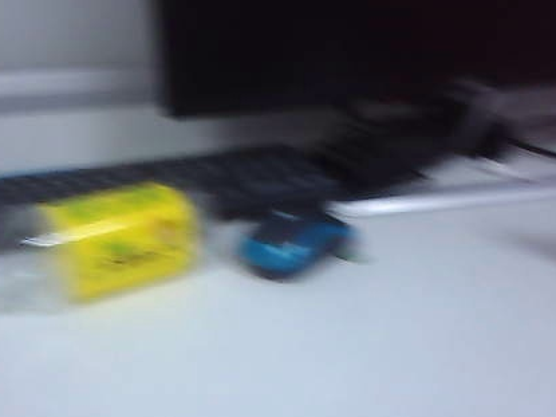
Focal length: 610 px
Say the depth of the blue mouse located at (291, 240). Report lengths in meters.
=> 0.409 meters
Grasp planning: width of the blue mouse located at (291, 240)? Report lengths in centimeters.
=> 4.3 centimeters
